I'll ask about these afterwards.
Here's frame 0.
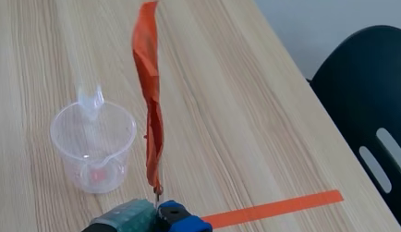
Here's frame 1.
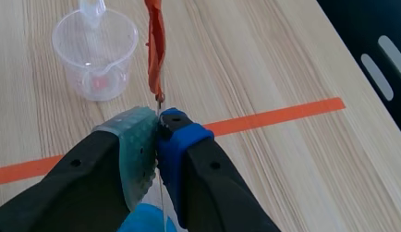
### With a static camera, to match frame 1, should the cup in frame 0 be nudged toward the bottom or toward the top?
toward the top

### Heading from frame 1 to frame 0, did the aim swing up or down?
up

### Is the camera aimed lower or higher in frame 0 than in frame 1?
higher

